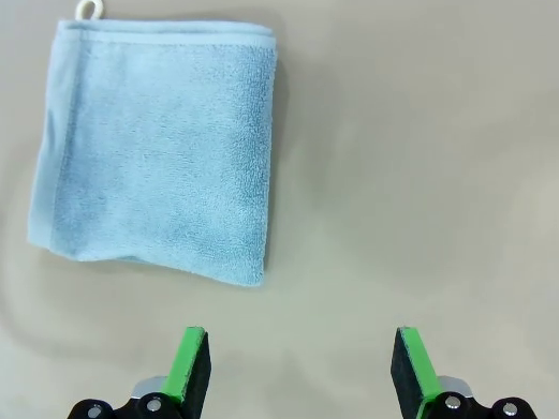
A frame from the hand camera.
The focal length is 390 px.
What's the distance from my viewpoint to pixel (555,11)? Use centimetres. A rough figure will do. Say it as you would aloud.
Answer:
Twenty-one centimetres
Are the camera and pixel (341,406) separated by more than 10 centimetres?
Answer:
Yes
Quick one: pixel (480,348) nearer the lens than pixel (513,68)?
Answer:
No
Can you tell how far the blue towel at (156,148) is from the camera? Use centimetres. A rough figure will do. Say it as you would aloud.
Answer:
Twenty-six centimetres
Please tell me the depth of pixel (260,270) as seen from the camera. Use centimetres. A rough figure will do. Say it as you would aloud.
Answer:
Twenty-seven centimetres
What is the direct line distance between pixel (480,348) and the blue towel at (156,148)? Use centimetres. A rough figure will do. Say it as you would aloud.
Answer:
Thirty centimetres
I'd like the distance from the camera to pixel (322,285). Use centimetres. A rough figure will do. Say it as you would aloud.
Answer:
Twenty-eight centimetres
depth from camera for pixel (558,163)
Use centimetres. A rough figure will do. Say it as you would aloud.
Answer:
Twenty-four centimetres
